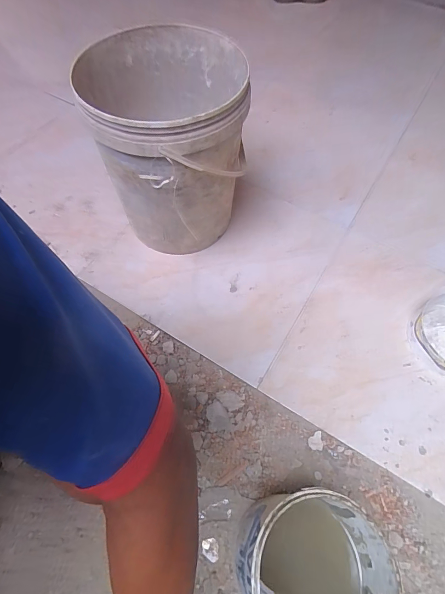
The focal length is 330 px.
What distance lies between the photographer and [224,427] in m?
0.63

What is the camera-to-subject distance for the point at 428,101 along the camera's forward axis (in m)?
1.05

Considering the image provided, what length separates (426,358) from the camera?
687 mm

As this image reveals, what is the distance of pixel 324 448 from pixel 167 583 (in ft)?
1.52

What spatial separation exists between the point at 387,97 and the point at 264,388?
1006 millimetres

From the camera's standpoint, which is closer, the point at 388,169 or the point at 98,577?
the point at 98,577

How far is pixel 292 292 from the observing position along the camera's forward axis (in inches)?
29.99

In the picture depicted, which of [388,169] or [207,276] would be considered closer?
[207,276]

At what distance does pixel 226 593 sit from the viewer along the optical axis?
0.51 metres

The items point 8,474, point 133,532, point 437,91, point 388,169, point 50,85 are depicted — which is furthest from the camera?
point 50,85

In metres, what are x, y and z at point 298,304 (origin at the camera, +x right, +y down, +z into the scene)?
(0.173, 0.017, 0.750)

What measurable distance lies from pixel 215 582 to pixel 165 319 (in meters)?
0.47

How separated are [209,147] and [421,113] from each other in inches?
33.59

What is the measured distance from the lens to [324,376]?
0.68 metres

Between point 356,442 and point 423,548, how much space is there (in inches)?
7.21

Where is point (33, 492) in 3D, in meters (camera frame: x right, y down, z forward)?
(-0.319, 0.330, 0.555)

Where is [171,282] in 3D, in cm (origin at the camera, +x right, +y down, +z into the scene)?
(-12.1, -3.5, 78.3)

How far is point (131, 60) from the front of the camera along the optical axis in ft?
2.13

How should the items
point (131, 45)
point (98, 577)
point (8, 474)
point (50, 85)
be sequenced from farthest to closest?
point (50, 85), point (131, 45), point (8, 474), point (98, 577)

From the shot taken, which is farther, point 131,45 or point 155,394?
point 131,45

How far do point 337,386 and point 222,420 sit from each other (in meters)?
0.24

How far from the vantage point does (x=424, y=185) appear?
0.92 m

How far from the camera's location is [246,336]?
725 mm
